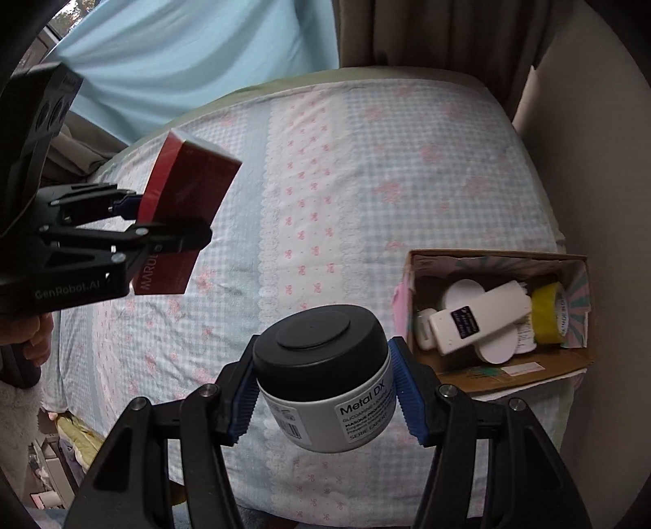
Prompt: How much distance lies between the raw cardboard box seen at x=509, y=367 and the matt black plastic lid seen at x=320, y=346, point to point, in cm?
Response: 34.0 cm

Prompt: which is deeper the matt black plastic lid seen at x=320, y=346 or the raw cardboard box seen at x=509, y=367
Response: The raw cardboard box

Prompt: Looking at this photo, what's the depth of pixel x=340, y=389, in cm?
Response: 7.2 cm

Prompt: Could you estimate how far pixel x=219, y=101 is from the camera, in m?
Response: 0.552 m

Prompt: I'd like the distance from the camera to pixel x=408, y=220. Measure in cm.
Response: 39.1 cm

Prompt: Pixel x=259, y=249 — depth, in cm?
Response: 43.4 cm

